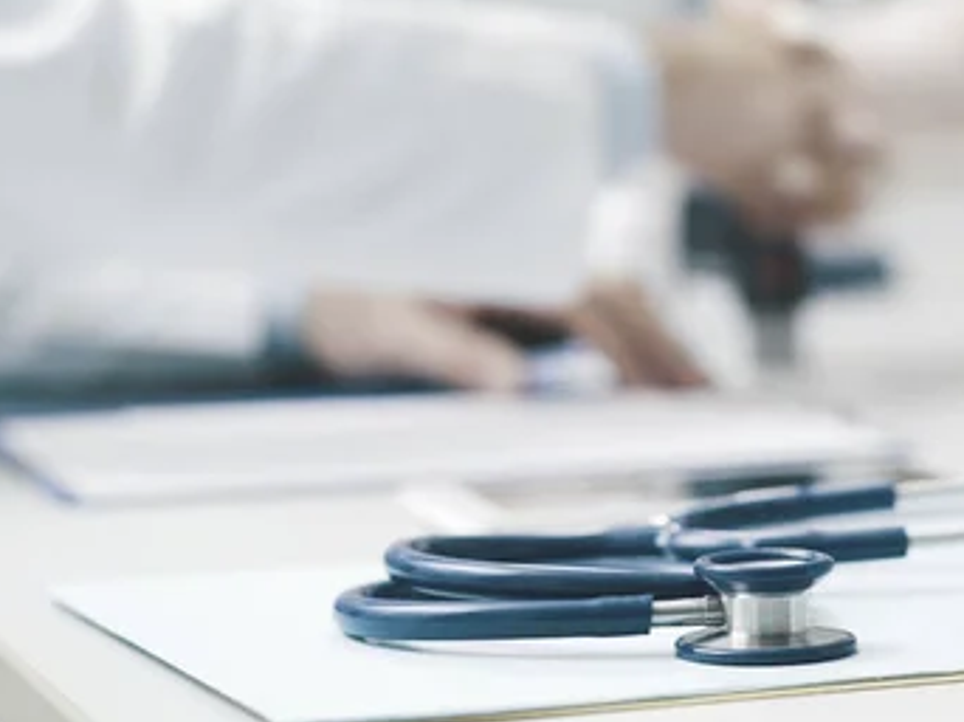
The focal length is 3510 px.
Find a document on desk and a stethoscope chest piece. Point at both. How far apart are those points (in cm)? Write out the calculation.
Document on desk: at (880, 607), depth ~ 92.4 cm
Stethoscope chest piece: at (765, 610), depth ~ 86.7 cm
Offset in the image plane ~ 3.1 cm
Depth offset = 92.4 - 86.7 = 5.7 cm
Total distance = sqrt(offset in the image plane**2 + depth offset**2) = sqrt(3.1**2 + 5.7**2) = 6.5 cm
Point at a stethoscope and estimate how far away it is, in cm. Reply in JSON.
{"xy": [734, 565], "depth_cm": 86.0}
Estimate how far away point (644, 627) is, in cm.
86.7
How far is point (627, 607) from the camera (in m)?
0.86
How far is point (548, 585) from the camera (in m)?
0.88
